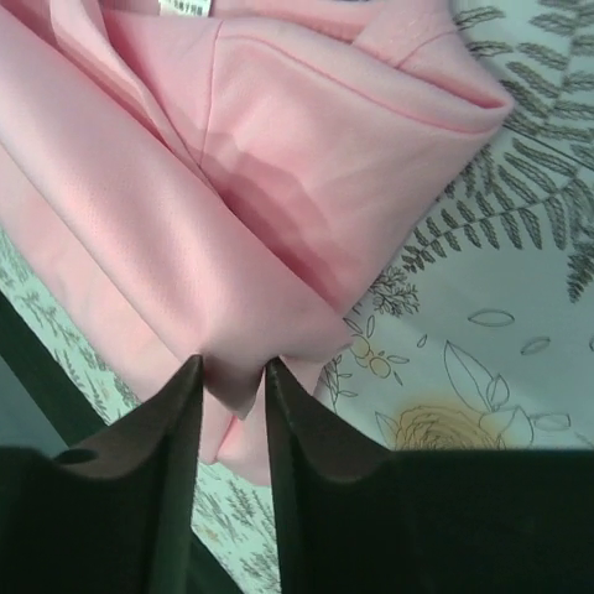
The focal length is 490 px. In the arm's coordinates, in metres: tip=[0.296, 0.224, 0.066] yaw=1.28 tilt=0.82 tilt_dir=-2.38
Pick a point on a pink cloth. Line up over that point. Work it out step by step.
Pink cloth: at (264, 219)
Going straight down, the gripper lands at: (233, 365)
Gap right in the picture ≈ -0.015 m (measured parallel to the ground, though from here the point appears right of the landing spot)
Gap up in the picture ≈ 0.034 m
Picture right, in the arm's axes = (cos(yaw), sin(yaw)) = (cos(1.28), sin(1.28)) = (0.287, 0.958)
Picture up, in the arm's axes = (-sin(yaw), cos(yaw)) = (-0.958, 0.287)
Move = gap right × picture right + gap up × picture up = -0.015 × (0.287, 0.958) + 0.034 × (-0.958, 0.287) = (-0.037, -0.005) m
Goal = tip + move = (0.296, 0.224) + (-0.037, -0.005) = (0.259, 0.219) m
Distance to move = √((-0.037)² + (-0.005)²) = 0.037 m
Lined up before the move (within 0.02 m)? 0.037 ≥ 0.02, so no
